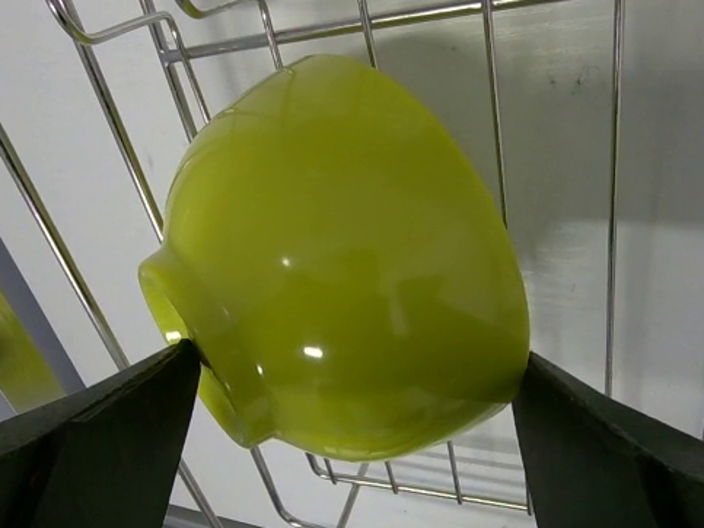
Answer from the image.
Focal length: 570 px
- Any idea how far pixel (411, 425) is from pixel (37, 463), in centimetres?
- 6.9 centimetres
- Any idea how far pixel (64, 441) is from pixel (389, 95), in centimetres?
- 8.8 centimetres
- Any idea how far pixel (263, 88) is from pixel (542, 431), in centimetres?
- 9.9 centimetres
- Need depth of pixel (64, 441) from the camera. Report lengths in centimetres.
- 8.8 centimetres
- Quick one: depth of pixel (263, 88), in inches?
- 5.3 inches
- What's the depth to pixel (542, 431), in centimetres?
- 11.8 centimetres
